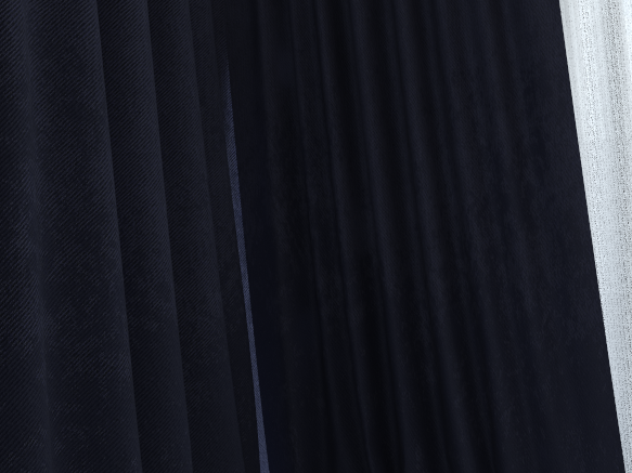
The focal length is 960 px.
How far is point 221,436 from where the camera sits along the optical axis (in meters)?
1.70

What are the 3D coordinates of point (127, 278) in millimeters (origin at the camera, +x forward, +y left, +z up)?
(1478, 293, -66)

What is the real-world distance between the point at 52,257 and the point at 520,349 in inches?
37.3

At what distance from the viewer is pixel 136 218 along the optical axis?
4.84 ft

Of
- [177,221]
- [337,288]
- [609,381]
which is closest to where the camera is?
[177,221]

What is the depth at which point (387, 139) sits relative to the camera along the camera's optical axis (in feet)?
6.24

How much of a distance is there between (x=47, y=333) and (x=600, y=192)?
113 cm

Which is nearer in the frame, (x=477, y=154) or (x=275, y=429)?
(x=477, y=154)

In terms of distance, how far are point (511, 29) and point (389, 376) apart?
28.6 inches

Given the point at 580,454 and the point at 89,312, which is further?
the point at 580,454

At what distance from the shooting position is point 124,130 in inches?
57.9

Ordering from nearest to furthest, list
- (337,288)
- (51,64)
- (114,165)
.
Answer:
(51,64) < (114,165) < (337,288)

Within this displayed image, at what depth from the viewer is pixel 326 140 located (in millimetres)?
1937

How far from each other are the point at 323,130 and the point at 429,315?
43cm

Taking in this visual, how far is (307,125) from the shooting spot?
1.93 m

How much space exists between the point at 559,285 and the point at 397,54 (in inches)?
21.7

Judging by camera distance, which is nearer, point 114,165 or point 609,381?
point 114,165

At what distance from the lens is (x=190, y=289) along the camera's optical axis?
5.49ft

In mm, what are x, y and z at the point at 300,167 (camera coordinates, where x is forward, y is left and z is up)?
(2004, 32, 146)

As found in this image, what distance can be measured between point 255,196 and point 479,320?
516 mm

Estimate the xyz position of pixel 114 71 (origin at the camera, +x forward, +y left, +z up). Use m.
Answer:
(1.47, 0.31, 0.26)

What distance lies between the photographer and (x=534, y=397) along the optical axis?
1.84 m

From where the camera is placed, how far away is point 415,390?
74.1 inches
